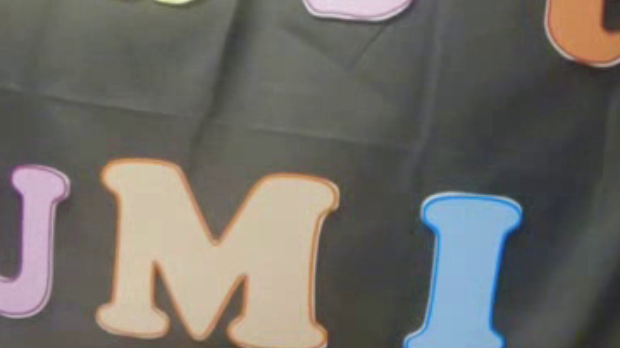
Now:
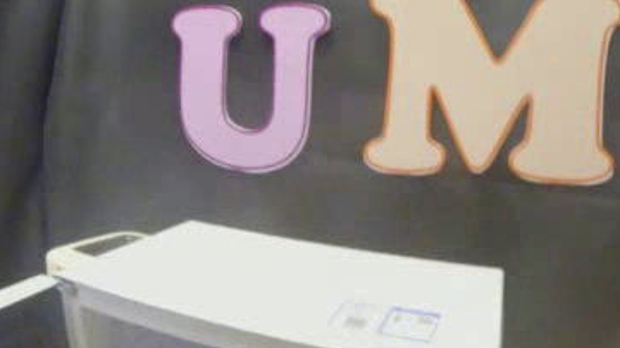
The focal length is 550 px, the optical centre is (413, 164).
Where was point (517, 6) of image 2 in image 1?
[237, 188]
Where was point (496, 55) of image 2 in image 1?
[214, 236]
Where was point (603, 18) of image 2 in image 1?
[316, 204]
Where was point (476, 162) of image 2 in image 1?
[197, 331]
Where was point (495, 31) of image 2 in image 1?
[213, 213]
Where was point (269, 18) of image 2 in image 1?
[19, 176]
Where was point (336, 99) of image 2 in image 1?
[76, 260]
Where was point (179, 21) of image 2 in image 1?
out of view
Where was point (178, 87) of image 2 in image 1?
out of view
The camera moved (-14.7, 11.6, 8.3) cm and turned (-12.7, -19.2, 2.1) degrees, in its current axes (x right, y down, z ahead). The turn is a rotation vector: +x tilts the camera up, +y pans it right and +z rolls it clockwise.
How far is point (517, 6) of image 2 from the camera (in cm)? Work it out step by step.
Same point in image 1: (237, 188)
Lens distortion: too large to triangulate
Depth ≈ 77.6 cm
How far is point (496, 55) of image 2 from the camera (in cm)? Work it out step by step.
Same point in image 1: (214, 236)
Lens distortion: too large to triangulate
Depth ≈ 79.2 cm
